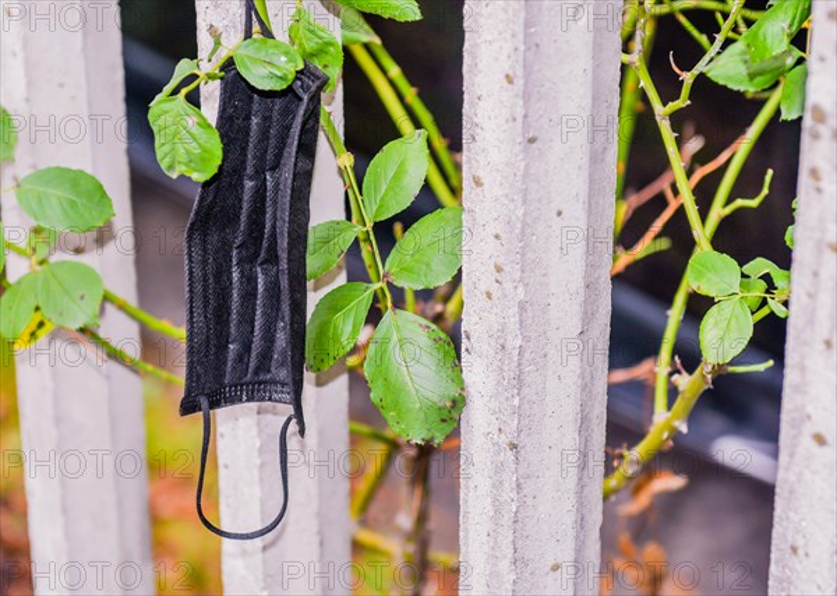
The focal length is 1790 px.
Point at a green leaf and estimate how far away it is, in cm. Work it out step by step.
Position in the image: (415, 377)
Edge pixels: (394, 311), (435, 443)
Apparent size = √((435 - 394)² + (443 - 311)²) = 138 px
True size ≈ 6.6 cm
Depth = focal length × true size / apparent size = 1790 × 6.6 / 138 = 85.6 cm
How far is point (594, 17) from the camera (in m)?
0.787
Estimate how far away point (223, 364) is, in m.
0.903
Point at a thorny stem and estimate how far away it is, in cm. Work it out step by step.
Position in the image: (710, 231)
Edge pixels: (654, 412), (780, 85)
Apparent size = √((780 - 654)² + (412 - 85)²) = 350 px
True size ≈ 19.2 cm
Depth = focal length × true size / apparent size = 1790 × 19.2 / 350 = 98.2 cm
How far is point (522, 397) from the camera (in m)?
0.835
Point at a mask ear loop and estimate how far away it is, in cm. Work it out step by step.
Position in the image: (204, 471)
Edge pixels: (204, 395), (254, 538)
Apparent size = √((254 - 204)² + (538 - 395)²) = 151 px
True size ≈ 7.4 cm
Depth = focal length × true size / apparent size = 1790 × 7.4 / 151 = 87.7 cm
